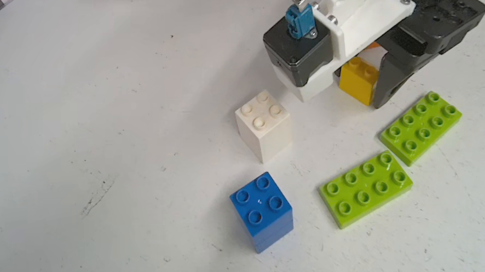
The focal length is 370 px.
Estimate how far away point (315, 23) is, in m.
0.226
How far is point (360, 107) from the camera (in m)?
0.319
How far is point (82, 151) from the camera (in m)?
0.319
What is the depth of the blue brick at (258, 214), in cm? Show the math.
Real span ≈ 3.1 cm
Edge pixels: (244, 224), (284, 198)
Span in the image = √((284 − 244)² + (224 − 198)²) = 48 px
Distance from the camera = focal length × real span / span in the image = 370 × 3.1 / 48 = 23.9 cm
